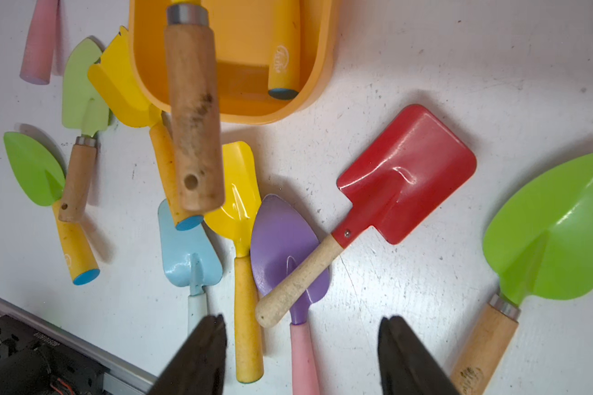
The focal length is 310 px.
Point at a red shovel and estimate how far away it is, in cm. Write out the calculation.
Location: (405, 172)
Edges: (258, 320), (449, 130)
Span in pixels = sqrt((449 - 258)**2 + (320 - 130)**2) = 269 px
True span ~ 20.3 cm
Distance from the camera = focal length * true span / span in pixels = 310 * 20.3 / 269 = 23.4 cm
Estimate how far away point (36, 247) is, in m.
0.403
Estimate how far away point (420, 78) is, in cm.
23.7
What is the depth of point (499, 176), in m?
0.226
